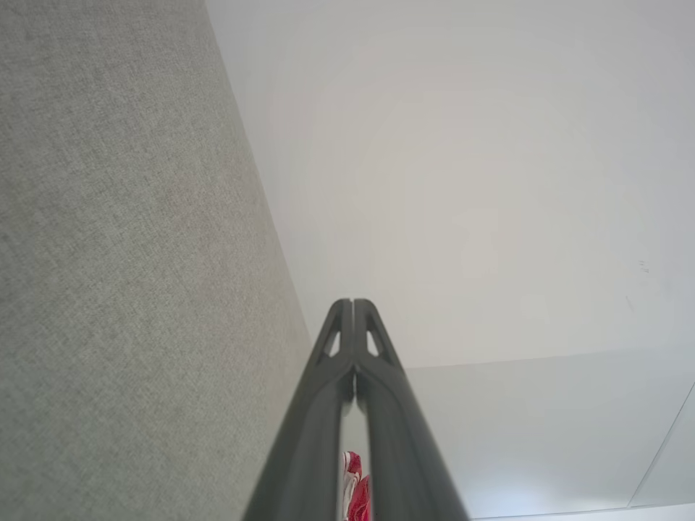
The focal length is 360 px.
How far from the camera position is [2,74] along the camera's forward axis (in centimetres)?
13.6

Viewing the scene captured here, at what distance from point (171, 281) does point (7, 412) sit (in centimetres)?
10.4

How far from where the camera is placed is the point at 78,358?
0.152 m

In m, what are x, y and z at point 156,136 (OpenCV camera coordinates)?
(-0.120, -0.078, 0.226)

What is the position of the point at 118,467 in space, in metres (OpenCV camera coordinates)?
(-0.109, 0.098, 0.162)

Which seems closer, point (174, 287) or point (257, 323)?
point (174, 287)

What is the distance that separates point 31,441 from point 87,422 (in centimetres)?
2.3

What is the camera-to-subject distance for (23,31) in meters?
0.146

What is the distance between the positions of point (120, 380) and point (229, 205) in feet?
0.604

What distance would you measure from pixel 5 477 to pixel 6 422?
0.064 feet

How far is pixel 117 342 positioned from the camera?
0.172m

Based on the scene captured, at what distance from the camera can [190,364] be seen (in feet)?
0.727

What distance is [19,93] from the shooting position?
14.1cm

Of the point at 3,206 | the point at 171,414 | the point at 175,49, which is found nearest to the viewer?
the point at 3,206

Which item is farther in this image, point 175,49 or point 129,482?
point 175,49

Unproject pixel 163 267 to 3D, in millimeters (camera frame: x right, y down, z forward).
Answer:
(-109, 4, 211)

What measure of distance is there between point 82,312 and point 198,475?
12.7cm

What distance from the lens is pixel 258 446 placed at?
29.0cm

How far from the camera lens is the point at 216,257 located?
277mm

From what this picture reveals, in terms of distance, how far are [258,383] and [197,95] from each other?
0.248m

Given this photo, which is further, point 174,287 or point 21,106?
point 174,287

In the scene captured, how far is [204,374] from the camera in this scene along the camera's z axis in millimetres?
234

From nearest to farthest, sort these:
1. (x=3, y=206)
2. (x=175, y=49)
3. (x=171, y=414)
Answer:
(x=3, y=206)
(x=171, y=414)
(x=175, y=49)
